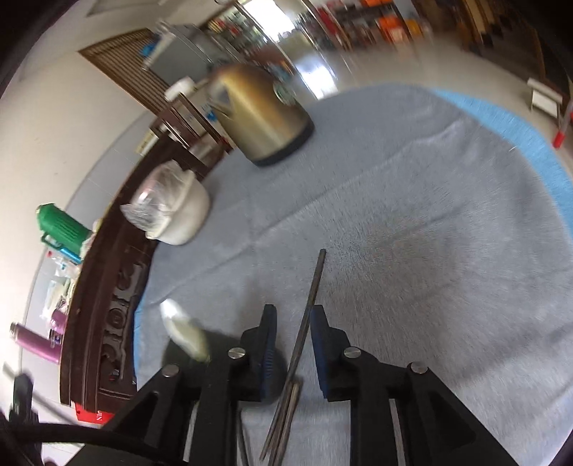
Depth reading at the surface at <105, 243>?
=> About 18.1 inches
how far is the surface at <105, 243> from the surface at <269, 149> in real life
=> About 20.5 inches
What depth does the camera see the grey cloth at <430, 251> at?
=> About 7.1 inches
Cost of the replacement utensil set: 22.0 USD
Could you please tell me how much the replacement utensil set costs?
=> The replacement utensil set costs 22.0 USD.
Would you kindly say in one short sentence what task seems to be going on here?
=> The gripper seems to be handling thin sticks at a dark container.
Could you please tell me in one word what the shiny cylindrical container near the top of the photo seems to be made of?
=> Metal
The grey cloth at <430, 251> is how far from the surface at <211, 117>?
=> About 81.1 inches
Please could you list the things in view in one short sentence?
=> I can see thin sticks, a dark container, a shiny metal container, a white bowl-like object, a green bottle-like object, a grey cloth and parts of a black gripper.
